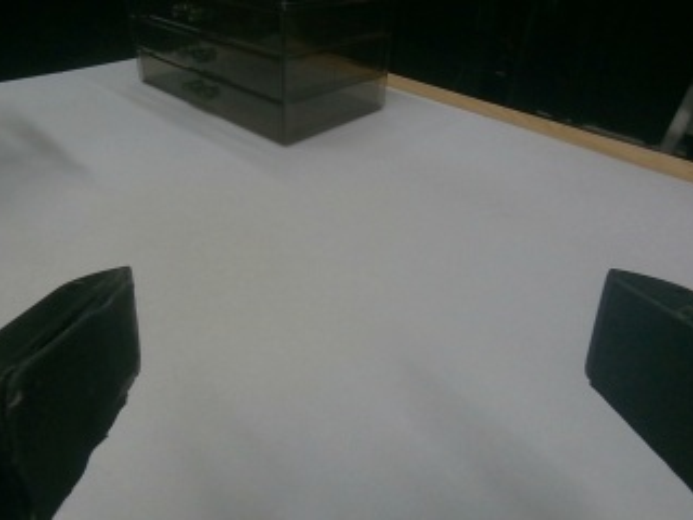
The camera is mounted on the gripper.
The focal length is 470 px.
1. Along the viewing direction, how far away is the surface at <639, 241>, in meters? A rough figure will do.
0.30
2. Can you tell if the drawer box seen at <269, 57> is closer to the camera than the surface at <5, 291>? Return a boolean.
False
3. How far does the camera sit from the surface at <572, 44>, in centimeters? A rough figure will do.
149
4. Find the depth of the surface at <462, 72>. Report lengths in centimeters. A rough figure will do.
167
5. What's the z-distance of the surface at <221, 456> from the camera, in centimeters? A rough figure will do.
17
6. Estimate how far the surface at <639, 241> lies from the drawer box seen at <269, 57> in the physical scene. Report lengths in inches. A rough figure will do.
11
